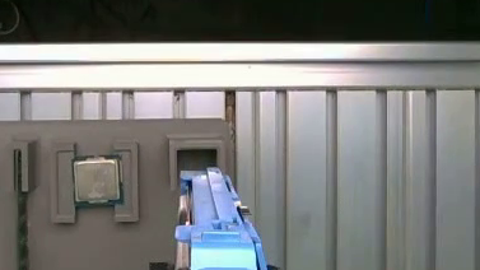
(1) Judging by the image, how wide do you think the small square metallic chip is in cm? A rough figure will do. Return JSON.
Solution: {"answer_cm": 3}
